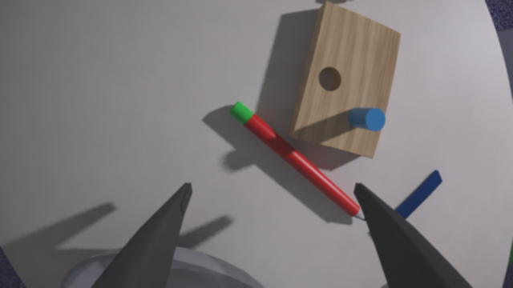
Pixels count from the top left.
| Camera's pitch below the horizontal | 81° |
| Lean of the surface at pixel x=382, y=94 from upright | 90° |
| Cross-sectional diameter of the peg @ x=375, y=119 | 1.4 centimetres |
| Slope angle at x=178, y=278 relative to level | 0° |
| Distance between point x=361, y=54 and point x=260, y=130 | 8.5 centimetres |
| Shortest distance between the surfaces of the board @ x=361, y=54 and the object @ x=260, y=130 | 0.4 centimetres |
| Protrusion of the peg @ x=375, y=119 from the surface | 2.6 centimetres |
